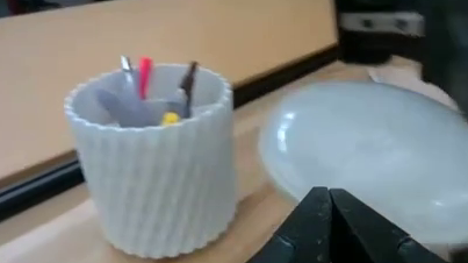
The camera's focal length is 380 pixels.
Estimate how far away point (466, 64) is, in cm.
15.1
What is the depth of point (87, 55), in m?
0.715
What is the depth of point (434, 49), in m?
0.189
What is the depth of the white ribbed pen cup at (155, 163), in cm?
26.7
